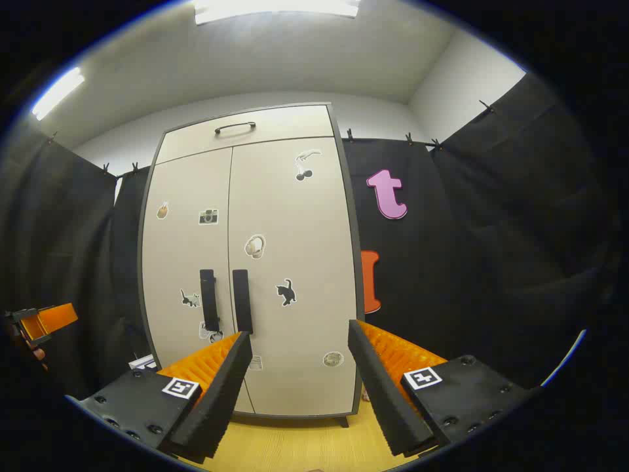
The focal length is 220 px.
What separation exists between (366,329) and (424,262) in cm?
93.9

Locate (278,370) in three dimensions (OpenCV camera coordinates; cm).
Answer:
(-7.4, 35.1, 38.9)

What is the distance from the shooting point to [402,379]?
0.070 m

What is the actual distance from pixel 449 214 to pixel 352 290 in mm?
869

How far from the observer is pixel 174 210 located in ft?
1.472

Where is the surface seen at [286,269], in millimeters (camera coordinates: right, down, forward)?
(-58, 79, 433)

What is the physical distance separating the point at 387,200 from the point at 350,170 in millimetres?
265

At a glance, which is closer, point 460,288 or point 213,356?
point 213,356

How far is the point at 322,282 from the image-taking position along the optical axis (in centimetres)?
42.6

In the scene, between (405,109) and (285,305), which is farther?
(405,109)

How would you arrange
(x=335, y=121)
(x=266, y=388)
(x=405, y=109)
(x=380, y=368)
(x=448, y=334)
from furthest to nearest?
1. (x=405, y=109)
2. (x=448, y=334)
3. (x=335, y=121)
4. (x=266, y=388)
5. (x=380, y=368)

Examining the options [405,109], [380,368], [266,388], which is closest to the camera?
[380,368]

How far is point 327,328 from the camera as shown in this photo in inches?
16.02

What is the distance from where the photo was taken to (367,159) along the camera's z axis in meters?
1.075

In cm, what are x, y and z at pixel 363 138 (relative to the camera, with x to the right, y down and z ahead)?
(31.1, -67.3, 114.1)

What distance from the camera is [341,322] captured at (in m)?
0.408

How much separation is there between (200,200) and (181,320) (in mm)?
346

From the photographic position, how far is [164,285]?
0.408 metres

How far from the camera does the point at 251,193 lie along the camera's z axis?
46.6cm

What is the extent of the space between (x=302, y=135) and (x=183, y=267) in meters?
0.485

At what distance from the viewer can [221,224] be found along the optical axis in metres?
0.450

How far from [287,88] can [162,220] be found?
6.755ft

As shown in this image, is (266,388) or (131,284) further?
(131,284)
